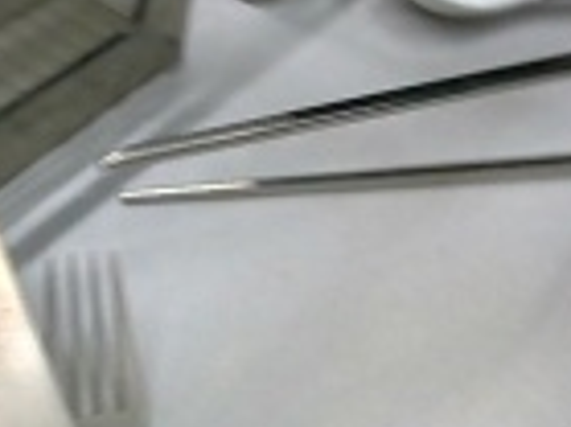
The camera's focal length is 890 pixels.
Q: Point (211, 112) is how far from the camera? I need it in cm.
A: The camera is 30 centimeters from point (211, 112).
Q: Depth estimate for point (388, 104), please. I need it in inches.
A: It's 12 inches away.
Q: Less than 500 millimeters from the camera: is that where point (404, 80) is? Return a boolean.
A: true
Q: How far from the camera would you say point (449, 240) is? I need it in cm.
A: 28 centimeters or so.
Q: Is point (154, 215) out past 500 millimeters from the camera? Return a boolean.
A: false
